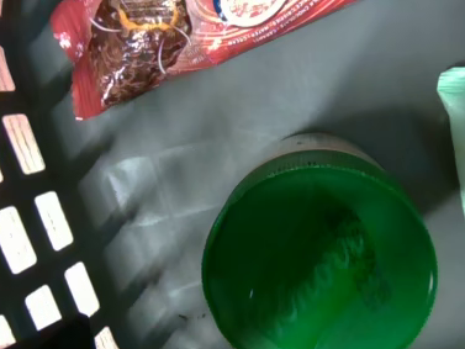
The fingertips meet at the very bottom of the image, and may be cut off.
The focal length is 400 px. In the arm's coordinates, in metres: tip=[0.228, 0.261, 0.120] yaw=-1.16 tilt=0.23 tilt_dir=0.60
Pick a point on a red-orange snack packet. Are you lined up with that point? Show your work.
Red-orange snack packet: at (147, 30)
Spot straight below the gripper: (280, 299)
Gap right in the image ≈ -0.058 m
Gap up in the image ≈ 0.083 m
Image right, in the arm's axes = (cos(yaw), sin(yaw)) = (cos(-1.16), sin(-1.16)) = (0.399, -0.917)
Image up, in the arm's axes = (-sin(yaw), cos(yaw)) = (0.917, 0.399)
Move = gap right · image right + gap up · image up = -0.058 · (0.399, -0.917) + 0.083 · (0.917, 0.399) = (0.053, 0.086) m
Target = tip + move = (0.228, 0.261) + (0.053, 0.086) = (0.281, 0.347) m
Distance to move = √(0.053² + 0.086²) = 0.101 m
Lined up (within 0.02 m)? 0.101 ≥ 0.02, so no
